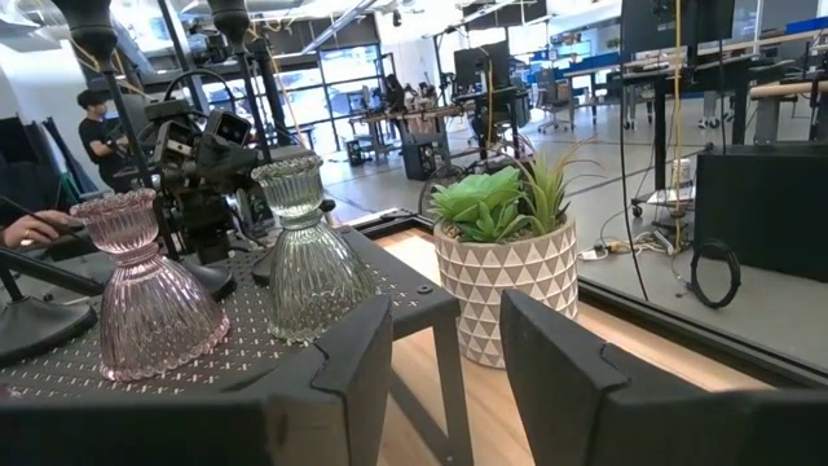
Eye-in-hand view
The remaining forward travel before the fingers are even with the black holder near (x=101, y=44) is 7.5 inches.
With respect to the gripper tips, the lateral displacement of the black holder near (x=101, y=44) is 8.1 inches left.
The gripper, to aim squarely at the black holder near (x=101, y=44), must move in the image up.
